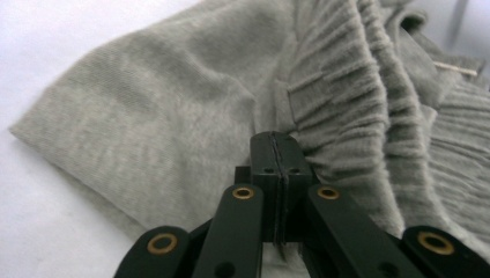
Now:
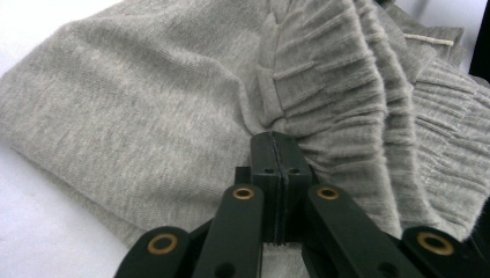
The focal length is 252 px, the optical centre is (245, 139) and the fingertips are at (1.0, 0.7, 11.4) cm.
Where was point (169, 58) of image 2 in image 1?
[197, 72]
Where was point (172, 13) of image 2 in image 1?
[207, 30]
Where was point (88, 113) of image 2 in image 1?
[125, 128]
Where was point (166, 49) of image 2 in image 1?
[196, 63]
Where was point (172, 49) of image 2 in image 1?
[201, 63]
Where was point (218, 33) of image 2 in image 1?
[246, 50]
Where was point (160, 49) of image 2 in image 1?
[190, 62]
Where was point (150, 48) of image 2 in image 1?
[182, 60]
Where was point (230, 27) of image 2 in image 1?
[259, 45]
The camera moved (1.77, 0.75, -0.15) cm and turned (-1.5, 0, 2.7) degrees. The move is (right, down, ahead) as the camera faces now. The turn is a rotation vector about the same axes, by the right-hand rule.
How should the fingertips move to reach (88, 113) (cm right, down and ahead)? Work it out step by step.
In image 1: (125, 128)
Lens distortion: small
With the camera's turn undone = (125, 128) rotated by (1.5, 0, -2.7) degrees = (124, 127)
Shift in x = 124 - 88 = 36 px
Pixels from centre = 124 - 245 = -121 px
Depth = (focal length * move right - pixels from centre * move ahead) / shift = (252 * 1.77 - (-121) * (-0.15)) / 36 = (446.04 - 18.15) / 36 = 427.89 / 36 = 11.9 cm
Right of the camera = (x - centre x) * depth / focal length = (88 - 245) * 11.9 / 252 = -7.4 cm
Down from the camera = (y - centre y) * depth / focal length = (113 - 139) * 11.9 / 252 = -1.2 cm
Offset = (right, down, depth) - fingertips = (-7.4, -1.2, 11.9) - (1.0, 0.7, 11.4) = (-8.4, -1.9, 0.5) cm
If I closed now, would that point be between the fingertips? no
